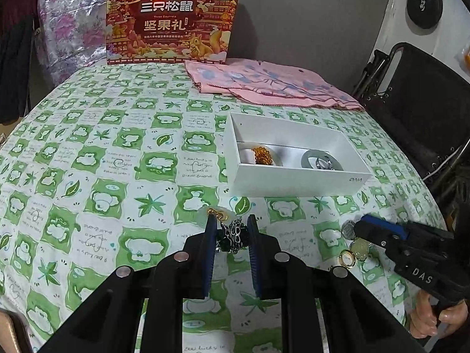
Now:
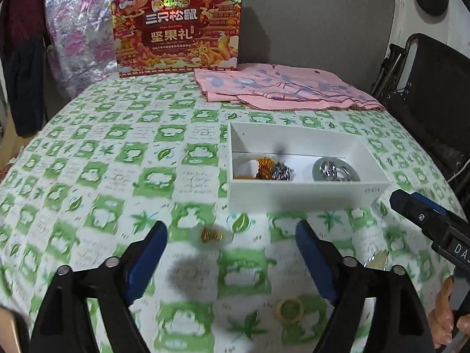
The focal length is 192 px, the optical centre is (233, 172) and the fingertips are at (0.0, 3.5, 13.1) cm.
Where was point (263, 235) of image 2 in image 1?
[263, 216]
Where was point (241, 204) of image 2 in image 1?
[244, 187]
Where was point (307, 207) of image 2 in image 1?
[299, 192]
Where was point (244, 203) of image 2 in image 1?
[247, 187]
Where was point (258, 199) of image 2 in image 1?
[260, 182]
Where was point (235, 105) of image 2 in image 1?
[226, 97]
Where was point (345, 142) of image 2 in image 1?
[330, 137]
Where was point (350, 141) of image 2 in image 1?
[335, 137]
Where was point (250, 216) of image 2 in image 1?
[250, 200]
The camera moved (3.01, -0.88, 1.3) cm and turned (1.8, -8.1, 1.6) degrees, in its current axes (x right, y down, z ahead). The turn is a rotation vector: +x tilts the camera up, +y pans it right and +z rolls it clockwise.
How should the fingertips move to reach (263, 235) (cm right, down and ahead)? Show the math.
Match in image 1: (263, 216)
Lens distortion: small
Corrected for the turn = (263, 216) rotated by (-1.8, 8.1, -1.6) degrees = (293, 223)
Shift in x = 293 - 263 = 30 px
Pixels from centre = 293 - 233 = 60 px
Depth = (focal length * move right - pixels from centre * move ahead) / shift = (192 * 3.01 - 60 * 1.3) / 30 = (577.92 - 78) / 30 = 499.92 / 30 = 16.7 cm
Right of the camera ~ 2.8 cm
Down from the camera ~ 5.8 cm
From the fingertips = (right, down, depth) - fingertips = (2.8, 5.8, 16.7) - (0.0, 3.5, 13.1) = (2.8, 2.3, 3.6) cm
Would closing now pinch that exact spot? no
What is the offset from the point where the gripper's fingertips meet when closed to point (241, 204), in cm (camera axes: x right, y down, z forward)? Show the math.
Match in image 1: (244, 187)
Lens distortion: small
Corrected for the turn = (244, 187) rotated by (-1.8, 8.1, -1.6) degrees = (272, 193)
Shift in x = 272 - 241 = 31 px
Pixels from centre = 272 - 233 = 39 px
Depth = (focal length * move right - pixels from centre * move ahead) / shift = (192 * 3.01 - 39 * 1.3) / 31 = (577.92 - 50.7) / 31 = 527.22 / 31 = 17.0 cm
Right of the camera = (x - centre x) * depth / focal length = (241 - 233) * 17.0 / 192 = 0.7 cm
Down from the camera = (y - centre y) * depth / focal length = (204 - 172) * 17.0 / 192 = 2.8 cm
From the fingertips = (right, down, depth) - fingertips = (0.7, 2.8, 17.0) - (0.0, 3.5, 13.1) = (0.7, -0.7, 3.9) cm
Would closing now pinch that exact spot? no
